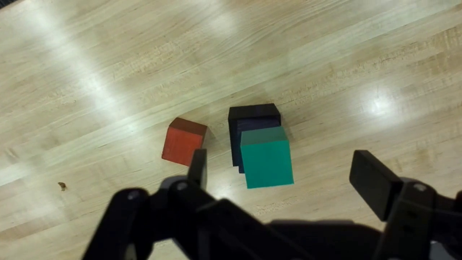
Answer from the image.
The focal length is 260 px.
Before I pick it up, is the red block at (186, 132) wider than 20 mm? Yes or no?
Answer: yes
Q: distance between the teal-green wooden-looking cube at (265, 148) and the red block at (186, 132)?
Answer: 151 mm
